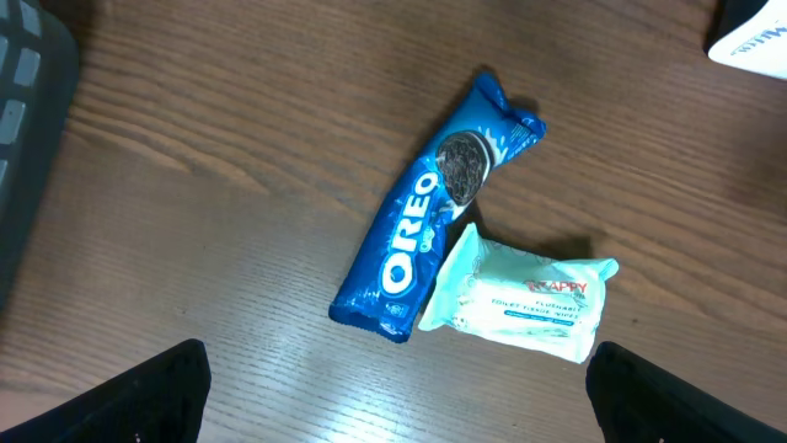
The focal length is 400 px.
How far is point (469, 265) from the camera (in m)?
0.264
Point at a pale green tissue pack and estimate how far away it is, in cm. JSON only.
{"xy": [520, 299], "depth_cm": 26.2}
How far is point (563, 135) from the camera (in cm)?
29.3
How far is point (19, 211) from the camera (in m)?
0.271
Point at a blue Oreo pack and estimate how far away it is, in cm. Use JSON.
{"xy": [490, 129], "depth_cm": 26.2}
